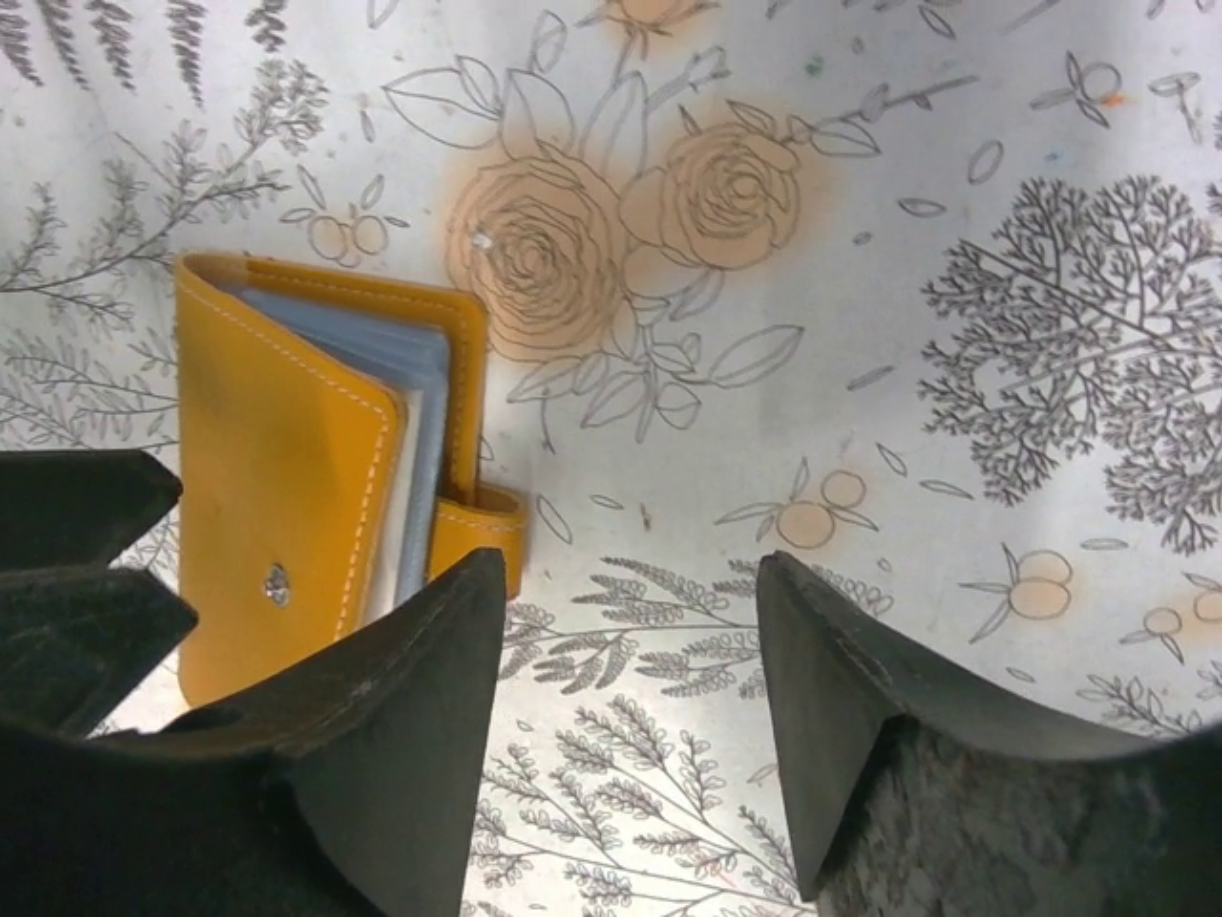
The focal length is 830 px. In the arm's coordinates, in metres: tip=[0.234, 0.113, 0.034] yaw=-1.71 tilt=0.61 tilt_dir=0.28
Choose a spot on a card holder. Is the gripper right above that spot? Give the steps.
Card holder: at (342, 505)
Going straight down, the gripper lands at: (671, 508)
Offset right in the picture ≈ -0.048 m
Offset up in the picture ≈ 0.012 m
Picture right, in the arm's axes = (cos(yaw), sin(yaw)) = (cos(-1.71), sin(-1.71)) = (-0.139, -0.990)
Picture up, in the arm's axes = (-sin(yaw), cos(yaw)) = (0.990, -0.139)
Move = offset right × picture right + offset up × picture up = -0.048 × (-0.139, -0.990) + 0.012 × (0.990, -0.139) = (0.019, 0.046) m
New position = tip + move = (0.234, 0.113) + (0.019, 0.046) = (0.253, 0.159) m
Distance to move = √(0.019² + 0.046²) = 0.050 m
Lined up (within 0.02 m)? 0.050 ≥ 0.02, so no
